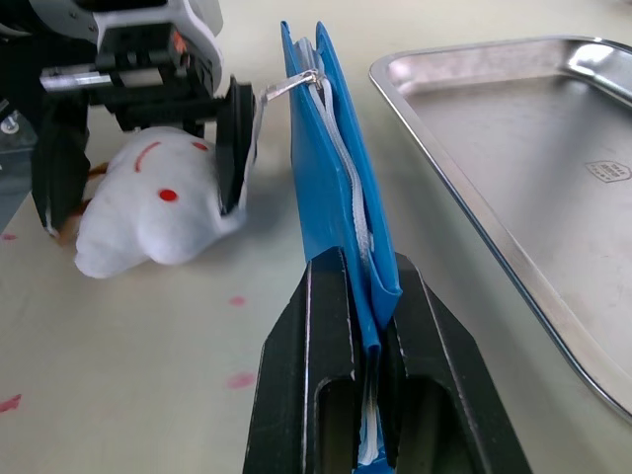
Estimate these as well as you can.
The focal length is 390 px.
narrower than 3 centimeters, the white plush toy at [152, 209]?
no

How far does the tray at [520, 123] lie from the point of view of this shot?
approx. 27.5 centimeters

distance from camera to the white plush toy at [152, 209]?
approx. 15.9 centimeters

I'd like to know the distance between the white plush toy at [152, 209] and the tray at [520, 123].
approx. 25.2 centimeters

